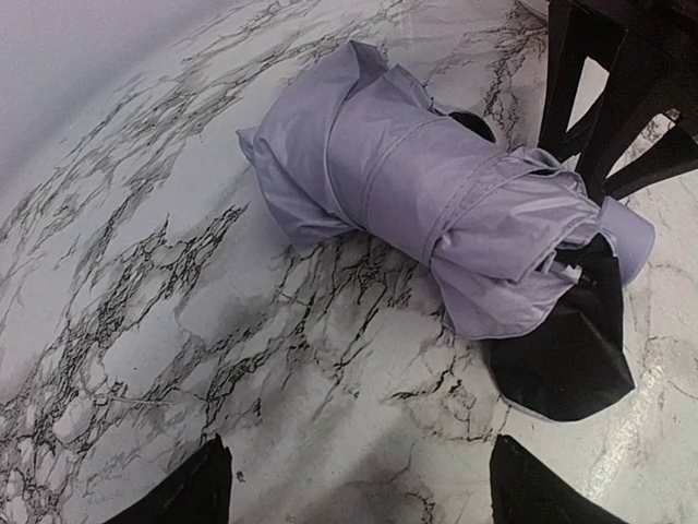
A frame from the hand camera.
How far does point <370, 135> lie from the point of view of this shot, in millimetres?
approx. 122 mm

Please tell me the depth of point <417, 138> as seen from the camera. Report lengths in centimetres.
approx. 11.8 cm

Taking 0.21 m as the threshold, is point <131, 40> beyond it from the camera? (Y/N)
Y

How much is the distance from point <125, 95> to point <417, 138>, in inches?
approx. 14.8 in

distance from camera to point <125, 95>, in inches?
approx. 12.8 in

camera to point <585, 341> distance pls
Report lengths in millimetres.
approx. 104 mm

